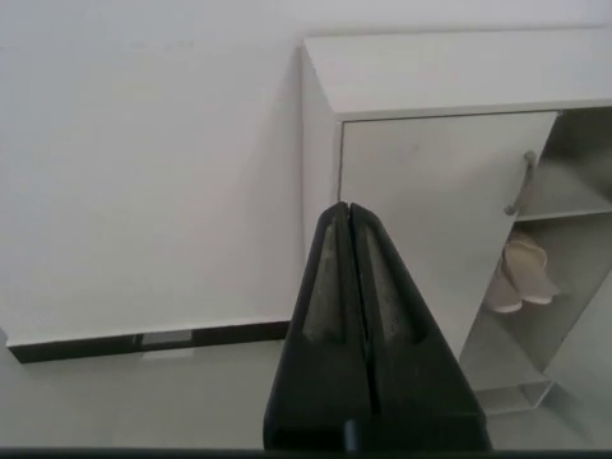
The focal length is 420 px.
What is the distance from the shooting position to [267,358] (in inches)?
40.43

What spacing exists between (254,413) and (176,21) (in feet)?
2.582

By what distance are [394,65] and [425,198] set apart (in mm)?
179

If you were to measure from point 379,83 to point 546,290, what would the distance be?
0.526 metres

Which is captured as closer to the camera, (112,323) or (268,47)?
(268,47)

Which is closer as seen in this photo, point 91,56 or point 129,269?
point 91,56

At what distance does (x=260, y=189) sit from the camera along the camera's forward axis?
79.4 cm

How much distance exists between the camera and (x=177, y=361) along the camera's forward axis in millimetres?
1023

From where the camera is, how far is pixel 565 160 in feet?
2.411

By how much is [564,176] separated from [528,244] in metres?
0.162

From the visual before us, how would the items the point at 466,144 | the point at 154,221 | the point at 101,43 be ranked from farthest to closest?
1. the point at 154,221
2. the point at 101,43
3. the point at 466,144

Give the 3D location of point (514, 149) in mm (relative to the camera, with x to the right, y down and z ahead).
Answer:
(251, -96, 490)

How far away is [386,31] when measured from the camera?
640mm

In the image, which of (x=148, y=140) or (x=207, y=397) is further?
(x=207, y=397)

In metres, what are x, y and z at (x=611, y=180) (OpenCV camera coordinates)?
(0.503, -0.081, 0.665)

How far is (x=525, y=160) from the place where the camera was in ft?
1.637

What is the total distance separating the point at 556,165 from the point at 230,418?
2.766 feet

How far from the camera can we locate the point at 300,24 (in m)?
0.620

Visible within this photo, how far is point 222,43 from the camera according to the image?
62.4 centimetres

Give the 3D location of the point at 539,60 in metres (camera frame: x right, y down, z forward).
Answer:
(0.320, -0.231, 0.557)

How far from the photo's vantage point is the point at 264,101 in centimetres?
68.8

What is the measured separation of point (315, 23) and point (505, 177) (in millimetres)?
356

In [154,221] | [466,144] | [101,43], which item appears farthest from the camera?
[154,221]
